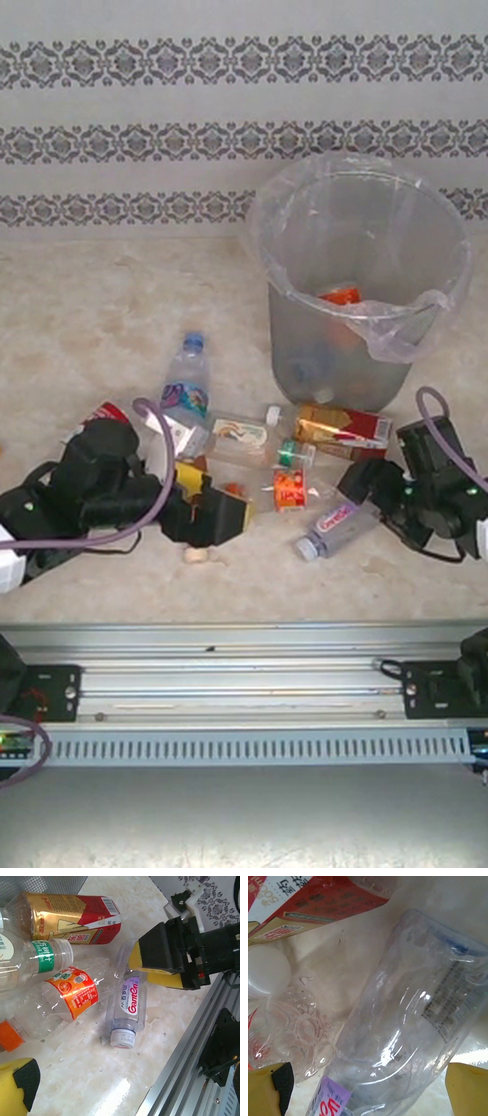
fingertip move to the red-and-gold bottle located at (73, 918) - 3.3 inches left / 2.1 inches up / 8.2 inches forward.
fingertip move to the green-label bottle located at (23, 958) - 4.7 inches left / 0.7 inches up / 5.3 inches forward.
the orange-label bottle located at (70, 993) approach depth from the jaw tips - 5.0 inches.
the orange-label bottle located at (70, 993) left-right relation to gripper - Left.
